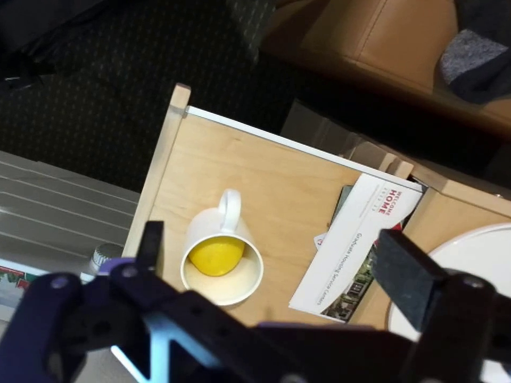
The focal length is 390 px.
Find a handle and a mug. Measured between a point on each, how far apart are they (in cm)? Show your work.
Handle: at (230, 202), depth: about 44.7 cm
Mug: at (227, 289), depth: about 48.0 cm
Difference in the image plane: about 10.7 cm
Depth difference = 48.0 - 44.7 = 3.3 cm
Straight-line distance = sqrt(difference in the image plane^2 + depth difference^2) = sqrt(10.7^2 + 3.3^2) = 11.2 cm
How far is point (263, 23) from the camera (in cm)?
112.5
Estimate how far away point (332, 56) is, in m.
0.52
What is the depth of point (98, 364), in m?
0.65
